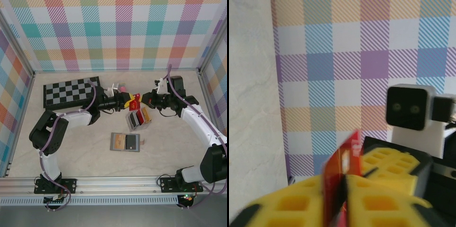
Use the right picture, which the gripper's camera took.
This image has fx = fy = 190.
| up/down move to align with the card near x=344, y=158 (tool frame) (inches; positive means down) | -0.5 |
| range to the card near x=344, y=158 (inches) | 3.5 |
